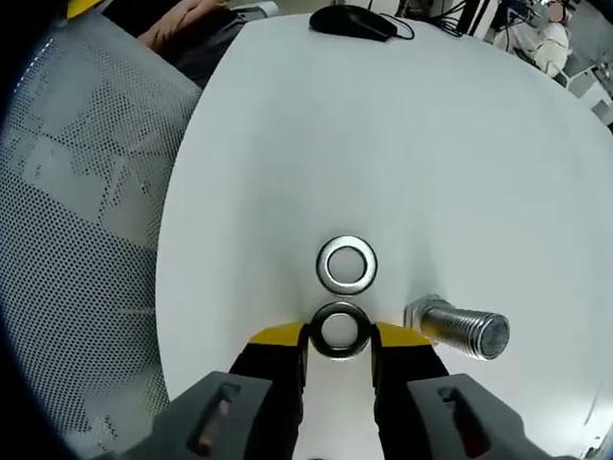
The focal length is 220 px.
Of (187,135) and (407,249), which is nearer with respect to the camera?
(407,249)

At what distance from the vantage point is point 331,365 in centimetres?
11.9

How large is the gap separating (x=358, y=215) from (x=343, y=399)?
0.400 feet

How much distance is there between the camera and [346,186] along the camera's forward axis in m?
0.147

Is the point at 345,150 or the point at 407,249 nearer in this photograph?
the point at 407,249

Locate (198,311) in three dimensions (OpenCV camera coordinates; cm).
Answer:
(-7.6, 5.6, 13.6)

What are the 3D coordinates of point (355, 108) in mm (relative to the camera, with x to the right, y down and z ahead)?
(39, -102, 165)

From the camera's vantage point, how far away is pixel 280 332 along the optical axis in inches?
3.74

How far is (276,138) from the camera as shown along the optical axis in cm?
16.4

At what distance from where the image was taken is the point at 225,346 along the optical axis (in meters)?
0.128

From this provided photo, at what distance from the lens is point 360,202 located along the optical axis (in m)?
0.143

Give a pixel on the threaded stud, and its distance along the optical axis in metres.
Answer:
(459, 330), 0.069 metres

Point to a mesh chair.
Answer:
(70, 216)

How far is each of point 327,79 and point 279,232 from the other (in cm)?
15.3

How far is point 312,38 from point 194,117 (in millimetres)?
174

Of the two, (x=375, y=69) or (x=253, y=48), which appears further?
(x=253, y=48)

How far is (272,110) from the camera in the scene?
0.568 feet

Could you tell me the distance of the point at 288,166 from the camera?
0.156 m

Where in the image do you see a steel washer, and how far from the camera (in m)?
(338, 331), 0.124 m

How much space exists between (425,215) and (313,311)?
96 mm

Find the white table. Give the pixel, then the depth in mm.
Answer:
(421, 154), 148 mm
